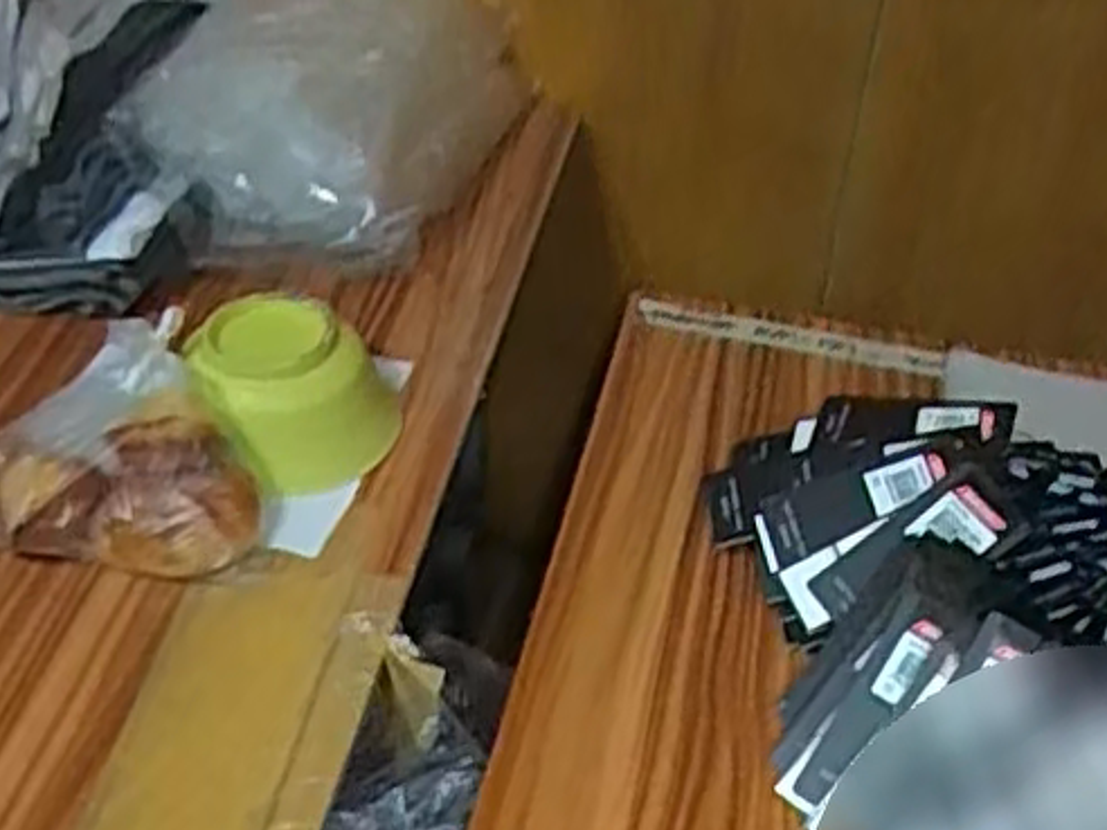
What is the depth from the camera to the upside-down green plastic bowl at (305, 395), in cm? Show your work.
Edge pixels: (236, 299), (362, 477)
Physical size across the line of sight: about 12.3 cm
Size in the image = sqrt((362 - 236)^2 + (477 - 299)^2) = 218 px
Focal length: about 1330 px
Depth = focal length * physical size / size in the image = 1330 * 12.3 / 218 = 75.0 cm
